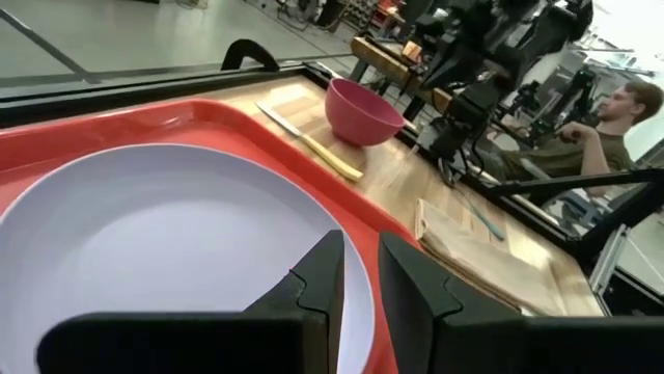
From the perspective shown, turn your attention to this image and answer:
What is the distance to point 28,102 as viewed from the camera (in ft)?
0.949

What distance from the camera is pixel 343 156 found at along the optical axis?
1.807ft

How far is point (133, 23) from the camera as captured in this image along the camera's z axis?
2650 millimetres

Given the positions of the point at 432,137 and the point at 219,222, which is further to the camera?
the point at 432,137

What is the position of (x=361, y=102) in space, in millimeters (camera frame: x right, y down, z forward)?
(52, -167, 644)

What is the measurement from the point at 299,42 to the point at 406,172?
461.2 cm

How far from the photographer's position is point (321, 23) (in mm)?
5661

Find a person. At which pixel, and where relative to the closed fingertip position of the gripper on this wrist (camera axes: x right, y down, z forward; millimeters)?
[612, 114], offset (1642, -464, 1861)

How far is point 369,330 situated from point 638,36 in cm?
569.5

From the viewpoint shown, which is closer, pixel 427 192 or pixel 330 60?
pixel 427 192

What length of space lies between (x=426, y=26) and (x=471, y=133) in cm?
26.8

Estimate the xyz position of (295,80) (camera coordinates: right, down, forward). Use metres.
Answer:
(-0.085, -0.237, 0.729)

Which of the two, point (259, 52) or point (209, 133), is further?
point (259, 52)

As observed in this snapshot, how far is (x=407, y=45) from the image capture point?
2112 mm

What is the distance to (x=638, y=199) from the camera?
2.117ft

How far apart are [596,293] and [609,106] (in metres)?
1.900

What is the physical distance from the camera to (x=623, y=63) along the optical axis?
417.2cm

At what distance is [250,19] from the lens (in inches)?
176.10
